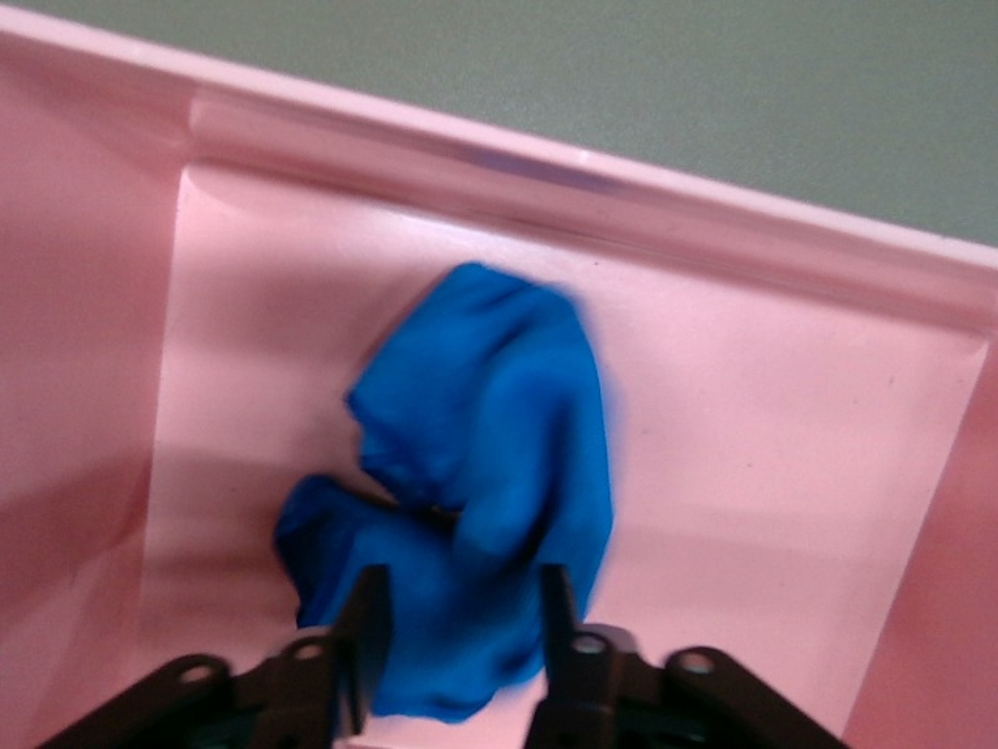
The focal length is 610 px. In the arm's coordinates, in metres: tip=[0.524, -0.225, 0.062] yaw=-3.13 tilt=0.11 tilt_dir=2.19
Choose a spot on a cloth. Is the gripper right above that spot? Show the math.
Cloth: at (460, 585)
Spot straight below the gripper: (463, 596)
Gap right in the picture: about 0.000 m
Gap up in the picture: about 0.003 m
Picture right, in the arm's axes = (cos(yaw), sin(yaw)) = (cos(-3.13), sin(-3.13)) = (-1.000, -0.012)
Picture up, in the arm's axes = (-sin(yaw), cos(yaw)) = (0.012, -1.000)
Move = gap right * picture right + gap up * picture up = 0.000 * (-1.000, -0.012) + 0.003 * (0.012, -1.000) = (0.000, -0.003) m
Goal = tip + move = (0.524, -0.225) + (0.000, -0.003) = (0.524, -0.228) m
Distance to move = sqrt(0.000^2 + (-0.003)^2) = 0.003 m
Lined up (within 0.02 m)? 0.003 < 0.02, so yes
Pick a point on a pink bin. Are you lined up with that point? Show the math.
Pink bin: at (749, 453)
Spot straight below the gripper: (463, 596)
Gap right in the picture: about 0.106 m
Gap up in the picture: about 0.018 m
Picture right, in the arm's axes = (cos(yaw), sin(yaw)) = (cos(-3.13), sin(-3.13)) = (-1.000, -0.012)
Picture up, in the arm's axes = (-sin(yaw), cos(yaw)) = (0.012, -1.000)
Move = gap right * picture right + gap up * picture up = 0.106 * (-1.000, -0.012) + 0.018 * (0.012, -1.000) = (-0.106, -0.019) m
Goal = tip + move = (0.524, -0.225) + (-0.106, -0.019) = (0.418, -0.244) m
Distance to move = sqrt((-0.106)^2 + (-0.019)^2) = 0.108 m
Lined up (within 0.02 m)? 0.108 >= 0.02, so no
